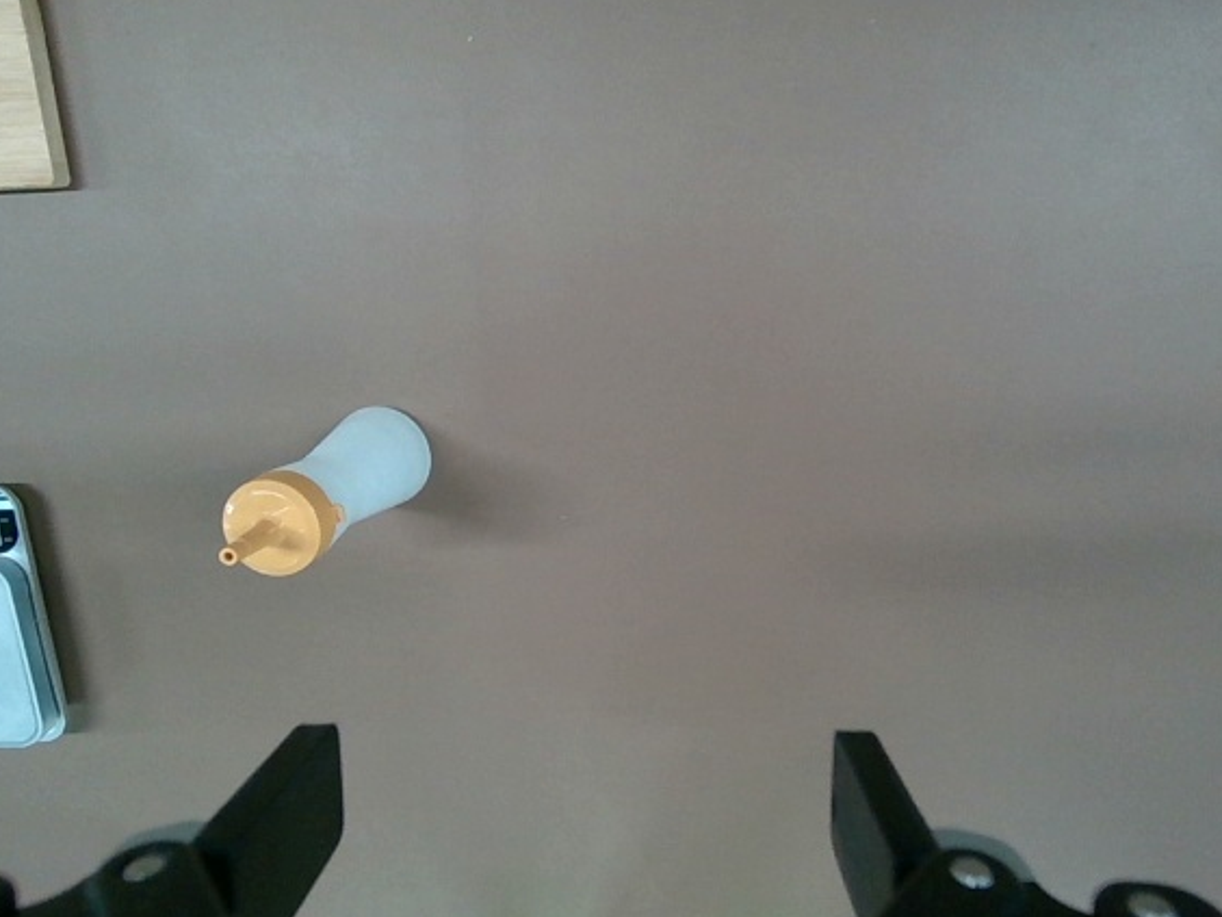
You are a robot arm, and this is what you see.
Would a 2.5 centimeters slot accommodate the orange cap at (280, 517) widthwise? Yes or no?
No

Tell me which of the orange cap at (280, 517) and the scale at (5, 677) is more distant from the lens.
The scale

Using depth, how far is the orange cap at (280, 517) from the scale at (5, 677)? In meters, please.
0.359 meters

